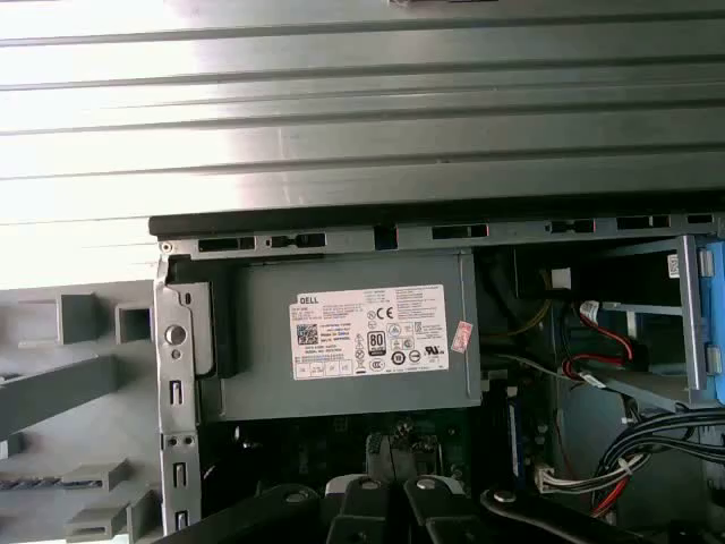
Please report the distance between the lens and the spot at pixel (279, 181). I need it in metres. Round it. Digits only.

0.38

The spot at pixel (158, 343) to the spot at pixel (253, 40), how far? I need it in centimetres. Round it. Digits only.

30

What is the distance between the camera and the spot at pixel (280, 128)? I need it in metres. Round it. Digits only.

0.39

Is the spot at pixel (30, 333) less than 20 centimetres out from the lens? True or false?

False.

